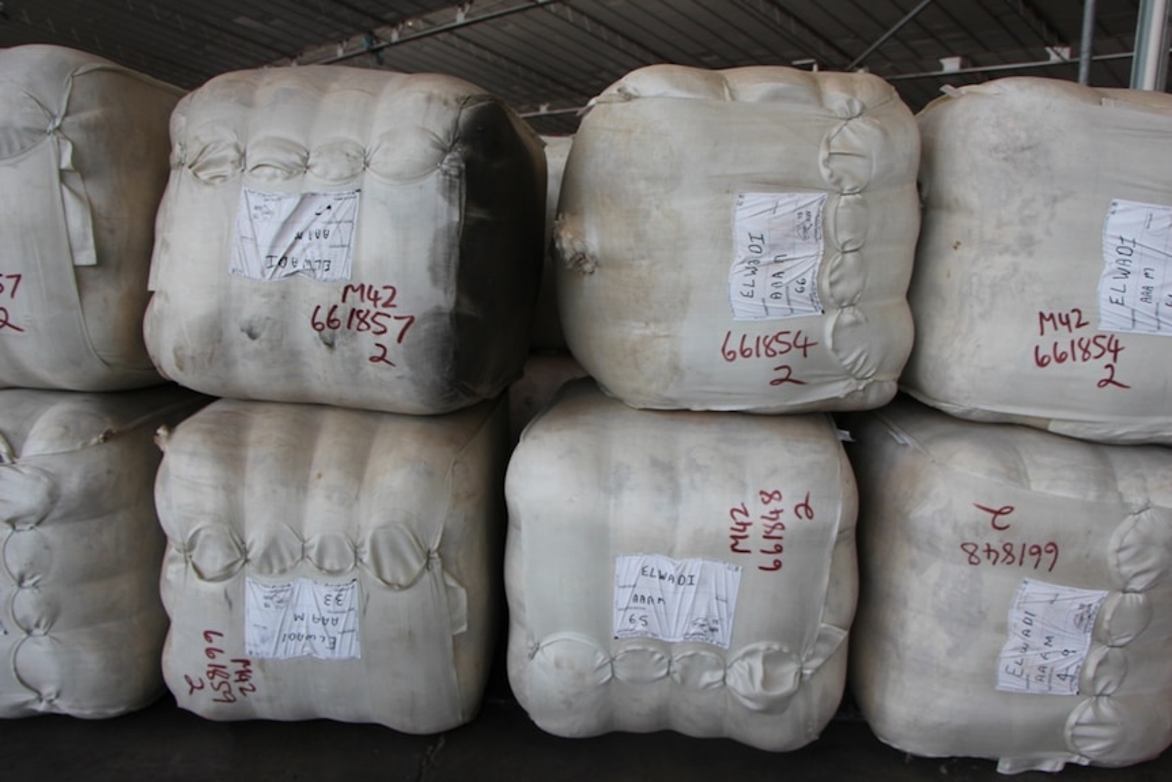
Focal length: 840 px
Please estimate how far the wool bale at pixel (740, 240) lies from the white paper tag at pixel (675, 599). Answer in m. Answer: 0.82
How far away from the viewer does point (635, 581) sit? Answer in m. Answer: 1.91
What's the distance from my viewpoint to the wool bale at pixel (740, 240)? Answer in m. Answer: 1.86
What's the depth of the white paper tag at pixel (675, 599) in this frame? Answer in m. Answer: 1.91
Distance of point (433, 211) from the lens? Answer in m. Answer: 1.84
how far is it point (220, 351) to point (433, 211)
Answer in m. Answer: 0.61
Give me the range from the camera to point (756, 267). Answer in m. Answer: 1.86
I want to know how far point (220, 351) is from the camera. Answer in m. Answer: 1.96
